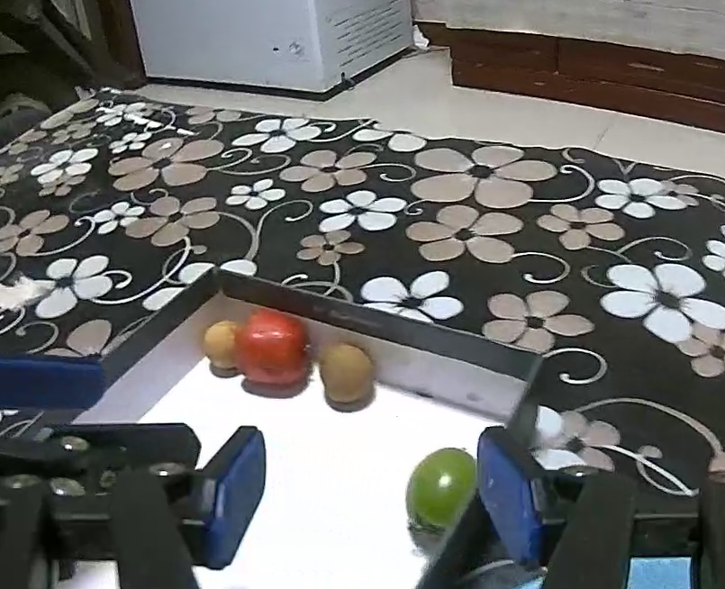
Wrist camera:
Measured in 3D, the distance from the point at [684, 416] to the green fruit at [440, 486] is 12.4 cm.
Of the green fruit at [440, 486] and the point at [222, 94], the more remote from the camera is the point at [222, 94].
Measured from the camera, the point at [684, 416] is 27.1 cm away.
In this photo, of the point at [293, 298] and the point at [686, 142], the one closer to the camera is the point at [293, 298].
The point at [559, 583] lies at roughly 6.7 cm from the camera.
